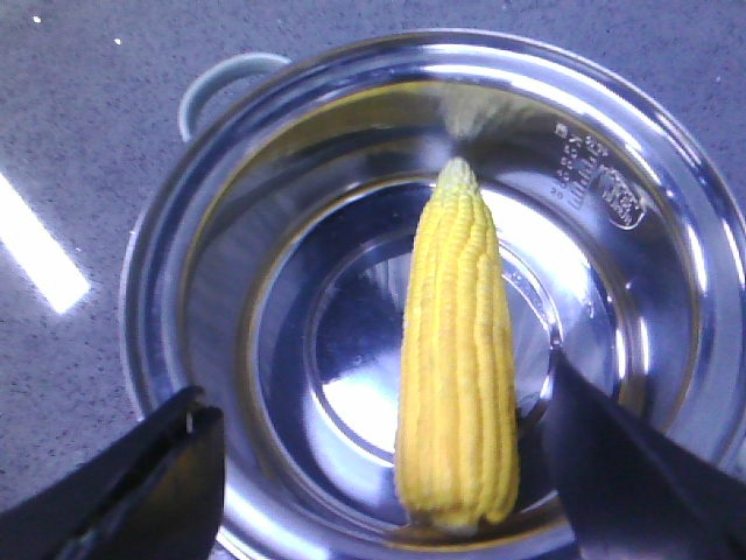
<question>I'm curious how wide the yellow corn is.
(a) 5 centimeters
(b) 2 centimeters
(c) 8 centimeters
(d) 3 centimeters</question>
<answer>(a)</answer>
